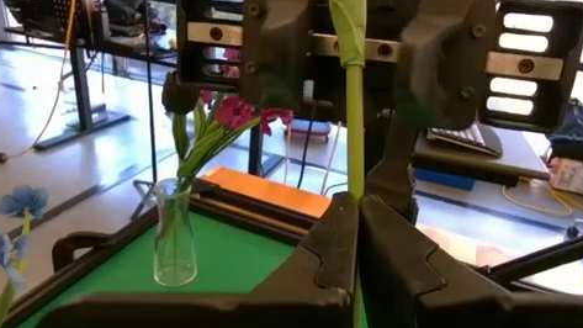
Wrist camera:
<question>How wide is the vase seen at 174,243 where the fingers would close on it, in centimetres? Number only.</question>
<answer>4.5</answer>
